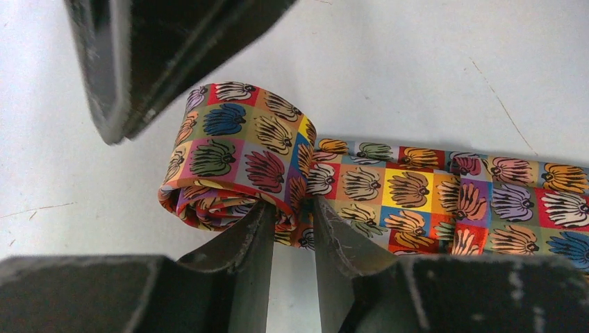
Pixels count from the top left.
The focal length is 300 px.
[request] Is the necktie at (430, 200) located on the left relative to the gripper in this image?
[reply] nope
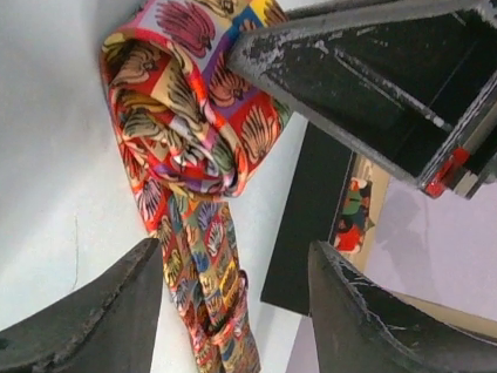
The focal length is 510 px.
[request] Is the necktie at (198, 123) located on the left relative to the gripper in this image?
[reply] yep
